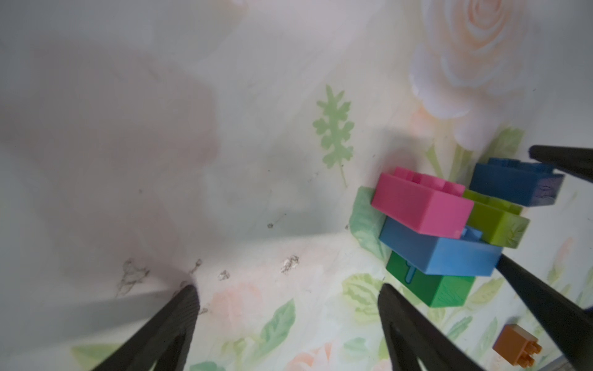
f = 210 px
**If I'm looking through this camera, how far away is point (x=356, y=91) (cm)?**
10.0 cm

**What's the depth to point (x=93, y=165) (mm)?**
73 mm

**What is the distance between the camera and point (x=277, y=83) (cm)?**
8.7 cm

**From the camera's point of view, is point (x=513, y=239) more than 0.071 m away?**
yes

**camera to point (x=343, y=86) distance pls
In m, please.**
0.097 m

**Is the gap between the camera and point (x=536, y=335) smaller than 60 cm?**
yes

